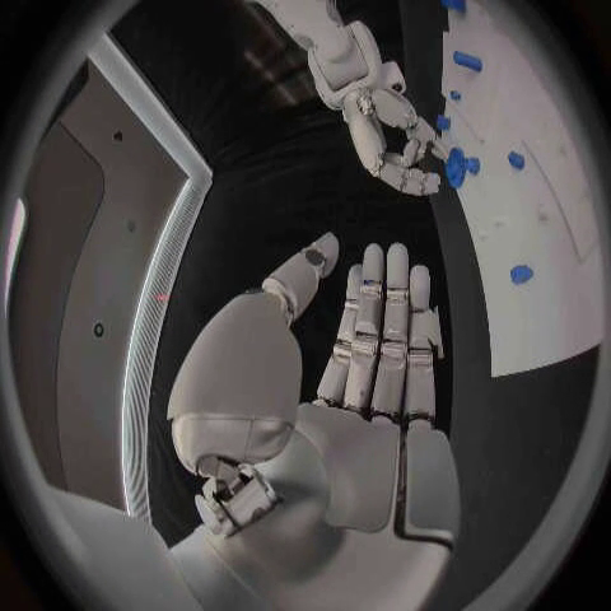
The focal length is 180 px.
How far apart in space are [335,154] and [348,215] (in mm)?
469

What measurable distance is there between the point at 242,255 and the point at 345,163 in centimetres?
79.3

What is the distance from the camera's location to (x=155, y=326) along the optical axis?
1.011m

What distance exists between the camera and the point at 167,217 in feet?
3.886

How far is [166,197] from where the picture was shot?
3.785 ft

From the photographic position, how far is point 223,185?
1.427 meters

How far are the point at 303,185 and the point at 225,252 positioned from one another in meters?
0.626

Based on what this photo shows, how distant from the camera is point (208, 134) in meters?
1.239

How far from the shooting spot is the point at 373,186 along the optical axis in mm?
821

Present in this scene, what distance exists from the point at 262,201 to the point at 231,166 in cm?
88.0

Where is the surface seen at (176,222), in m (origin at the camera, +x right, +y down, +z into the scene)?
(-1.228, -0.607, 1.242)

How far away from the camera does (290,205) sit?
3.232 feet

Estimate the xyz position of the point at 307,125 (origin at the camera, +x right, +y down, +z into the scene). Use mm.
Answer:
(-22, -1213, 1167)

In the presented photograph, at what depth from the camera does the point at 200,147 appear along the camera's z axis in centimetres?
134.1

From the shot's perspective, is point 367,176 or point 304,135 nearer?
point 367,176

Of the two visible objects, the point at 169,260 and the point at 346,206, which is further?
the point at 169,260

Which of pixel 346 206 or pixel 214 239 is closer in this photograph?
pixel 346 206
